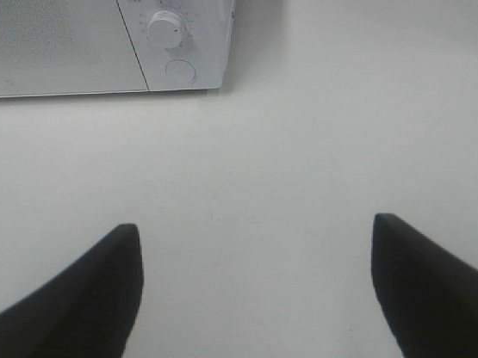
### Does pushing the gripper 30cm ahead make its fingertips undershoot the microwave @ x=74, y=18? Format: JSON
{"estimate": true}

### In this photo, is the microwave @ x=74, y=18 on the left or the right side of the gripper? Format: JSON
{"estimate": "left"}

